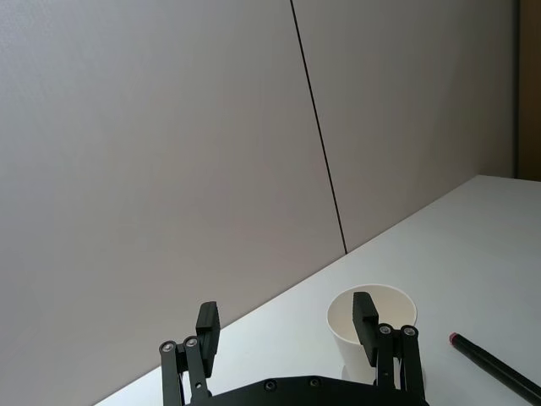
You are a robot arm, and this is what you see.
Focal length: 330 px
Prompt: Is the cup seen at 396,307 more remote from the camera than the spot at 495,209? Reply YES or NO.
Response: NO

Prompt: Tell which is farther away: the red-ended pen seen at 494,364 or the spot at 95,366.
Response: the spot at 95,366

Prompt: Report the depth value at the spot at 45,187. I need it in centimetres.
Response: 39.4cm

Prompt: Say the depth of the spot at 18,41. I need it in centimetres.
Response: 35.7cm

